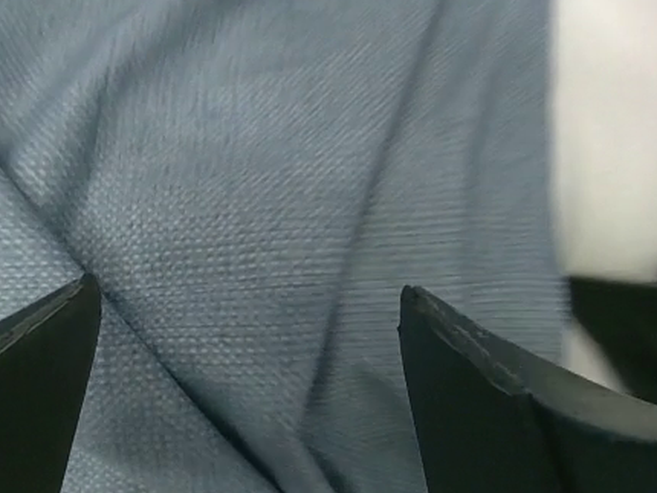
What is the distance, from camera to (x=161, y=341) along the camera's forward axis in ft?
0.573

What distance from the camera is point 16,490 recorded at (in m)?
0.098

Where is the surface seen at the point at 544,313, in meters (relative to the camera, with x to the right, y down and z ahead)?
(0.079, 0.025, 0.230)

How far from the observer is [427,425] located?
127 millimetres

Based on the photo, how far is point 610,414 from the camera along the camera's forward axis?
0.079 m

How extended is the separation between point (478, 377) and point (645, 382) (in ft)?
0.605

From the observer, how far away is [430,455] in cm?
12.5

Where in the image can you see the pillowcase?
(245, 161)

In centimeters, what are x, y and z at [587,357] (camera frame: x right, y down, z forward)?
(10.4, 4.5, 25.2)

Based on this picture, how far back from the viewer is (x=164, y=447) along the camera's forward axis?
167 millimetres

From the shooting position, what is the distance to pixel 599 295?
258 millimetres

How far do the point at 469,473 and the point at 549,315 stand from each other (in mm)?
142

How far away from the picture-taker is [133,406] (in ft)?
0.541
